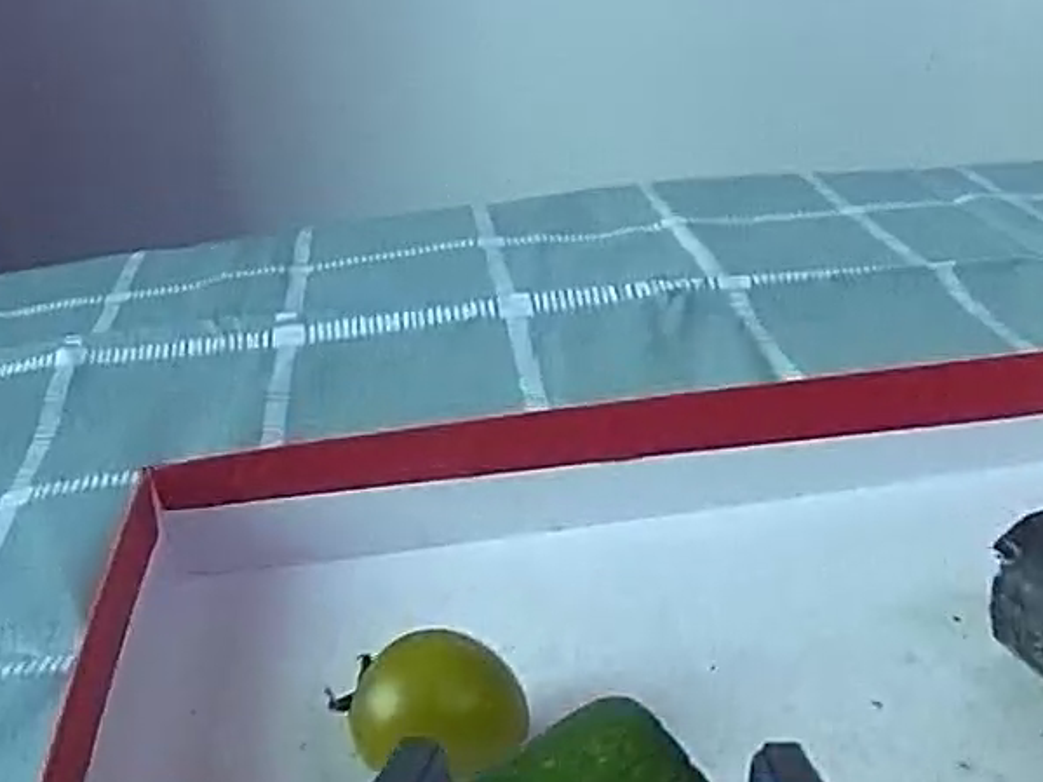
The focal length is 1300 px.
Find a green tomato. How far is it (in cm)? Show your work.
Location: (444, 690)
Edge pixels: (355, 749), (510, 668)
Apparent span = sqrt((510 - 355)^2 + (749 - 668)^2) = 175 px
Real span ≈ 3.5 cm
Distance = focal length * real span / apparent span = 1300 * 3.5 / 175 = 26.0 cm
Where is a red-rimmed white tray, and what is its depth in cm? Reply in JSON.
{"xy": [763, 565], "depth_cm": 34.2}
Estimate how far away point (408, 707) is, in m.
0.253
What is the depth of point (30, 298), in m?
0.594
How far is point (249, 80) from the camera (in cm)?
119.4
